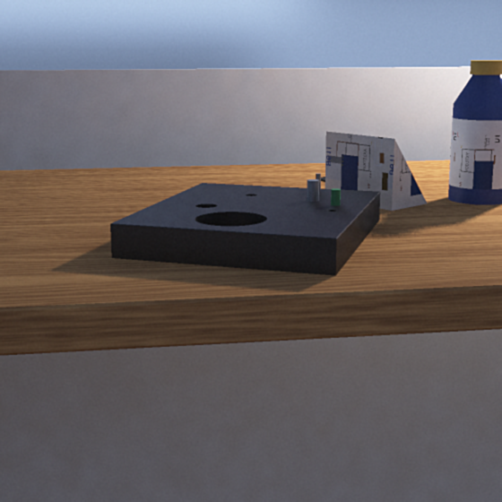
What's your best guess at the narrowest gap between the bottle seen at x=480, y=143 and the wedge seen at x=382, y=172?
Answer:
3.0 cm.
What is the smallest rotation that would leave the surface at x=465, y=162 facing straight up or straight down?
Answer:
90°.
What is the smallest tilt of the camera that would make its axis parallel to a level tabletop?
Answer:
14°.
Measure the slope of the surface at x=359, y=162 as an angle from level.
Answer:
90°.
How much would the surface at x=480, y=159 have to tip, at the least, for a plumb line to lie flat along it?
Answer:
0°.
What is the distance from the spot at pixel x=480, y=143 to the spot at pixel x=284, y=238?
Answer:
31.0 cm.
